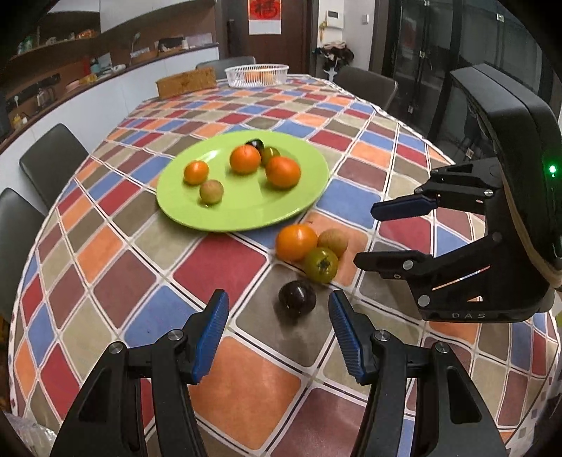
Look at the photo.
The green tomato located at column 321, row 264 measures 28mm across.
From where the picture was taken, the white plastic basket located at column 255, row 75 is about 613mm away.
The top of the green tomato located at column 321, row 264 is 25mm above the tabletop.
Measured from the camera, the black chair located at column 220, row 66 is 906mm away.
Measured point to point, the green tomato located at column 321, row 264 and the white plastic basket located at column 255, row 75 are 763mm apart.
